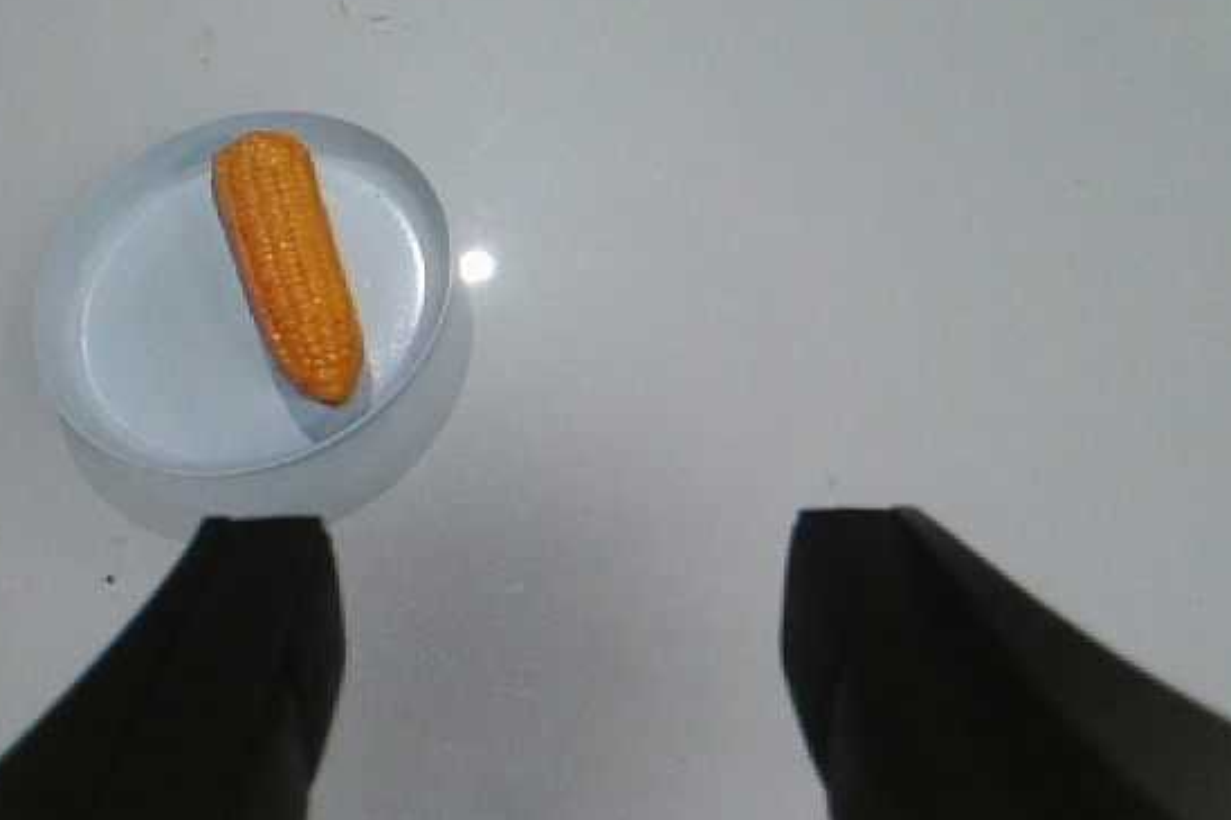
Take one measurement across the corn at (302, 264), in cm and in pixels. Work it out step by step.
Actual size ≈ 4.0 cm
Edges: (244, 282), (338, 254)
Size in the image = sqrt((338 - 244)^2 + (282 - 254)^2) = 98 px
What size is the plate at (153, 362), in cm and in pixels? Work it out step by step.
Actual size ≈ 18.3 cm
Edges: (37, 294), (450, 294)
Size in the image = 450 - 37 = 413 px
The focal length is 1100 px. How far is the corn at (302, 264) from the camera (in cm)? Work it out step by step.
Depth = focal length * actual size / size in the image = 1100 * 4.0 / 98 = 44.9 cm
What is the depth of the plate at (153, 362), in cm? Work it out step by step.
Depth = focal length * actual size / size in the image = 1100 * 18.3 / 413 = 48.7 cm
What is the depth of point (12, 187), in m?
0.54
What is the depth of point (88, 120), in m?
0.56
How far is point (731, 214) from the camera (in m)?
0.50
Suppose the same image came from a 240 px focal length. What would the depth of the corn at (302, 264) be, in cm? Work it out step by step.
Depth = focal length * actual size / size in the image = 240 * 4.0 / 98 = 9.8 cm
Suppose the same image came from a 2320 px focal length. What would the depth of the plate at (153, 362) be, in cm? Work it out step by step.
Depth = focal length * actual size / size in the image = 2320 * 18.3 / 413 = 102.8 cm
